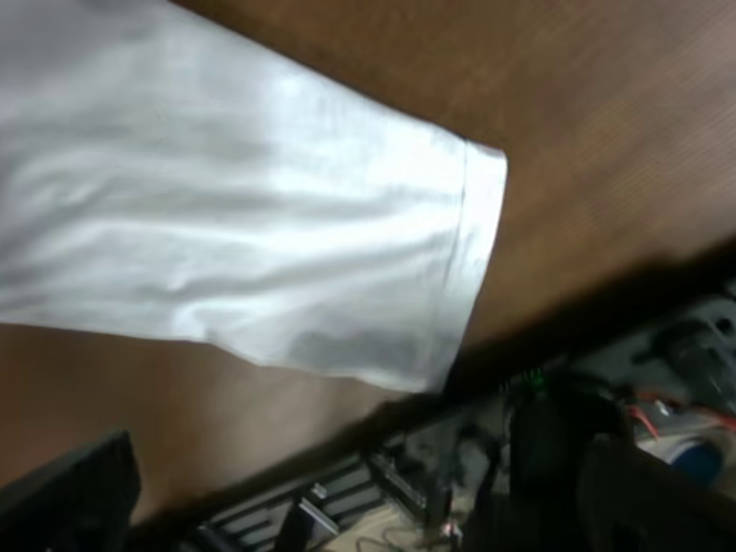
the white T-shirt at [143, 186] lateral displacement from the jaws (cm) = 13.5 to the left
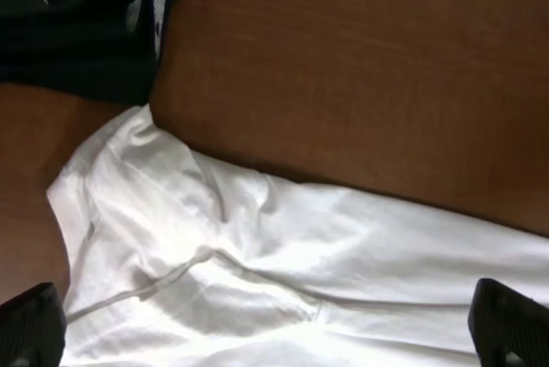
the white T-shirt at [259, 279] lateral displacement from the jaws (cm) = 0.9 to the left
